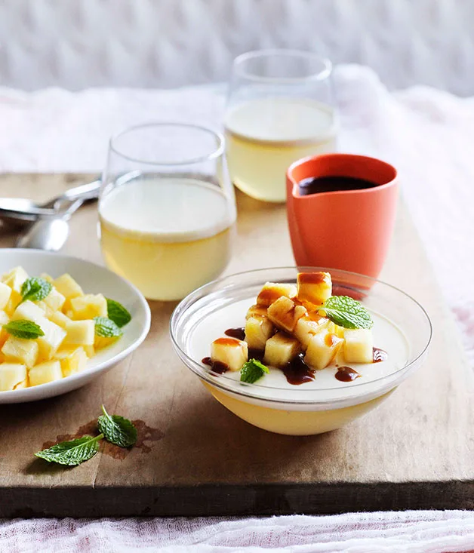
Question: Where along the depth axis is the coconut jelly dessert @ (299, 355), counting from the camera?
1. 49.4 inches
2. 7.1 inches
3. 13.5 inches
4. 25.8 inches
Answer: 4. 25.8 inches

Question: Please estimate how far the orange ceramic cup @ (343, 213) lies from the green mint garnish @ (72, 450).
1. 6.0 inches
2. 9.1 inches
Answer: 2. 9.1 inches

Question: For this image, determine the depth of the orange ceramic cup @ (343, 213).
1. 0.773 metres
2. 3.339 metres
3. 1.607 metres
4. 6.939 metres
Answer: 1. 0.773 metres

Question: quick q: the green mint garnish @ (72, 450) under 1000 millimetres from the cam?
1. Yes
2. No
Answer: 1. Yes

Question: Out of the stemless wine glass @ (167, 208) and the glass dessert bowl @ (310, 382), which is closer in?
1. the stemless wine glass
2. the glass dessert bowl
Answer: 2. the glass dessert bowl

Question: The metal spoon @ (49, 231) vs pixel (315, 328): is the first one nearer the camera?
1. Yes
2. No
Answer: 2. No

